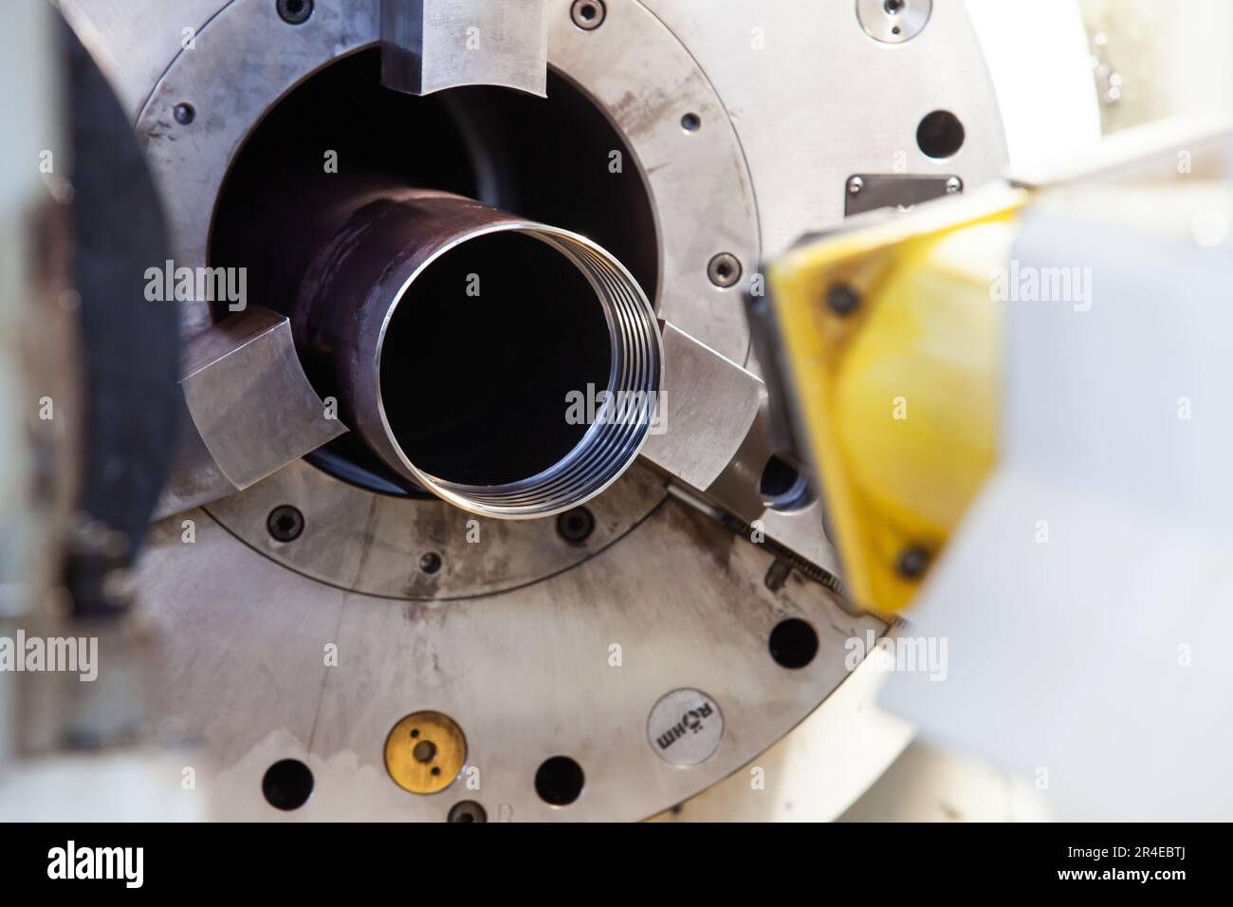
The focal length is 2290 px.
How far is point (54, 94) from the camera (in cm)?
114.9
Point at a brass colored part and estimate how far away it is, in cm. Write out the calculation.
Location: (426, 751)
Edge pixels: (399, 786), (451, 718)
Size in pixels = sqrt((451 - 399)**2 + (786 - 718)**2) = 86 px
Actual size ~ 5.4 cm
Depth = focal length * actual size / size in pixels = 2290 * 5.4 / 86 = 143.8 cm
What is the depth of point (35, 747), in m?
1.213
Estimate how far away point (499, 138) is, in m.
1.677
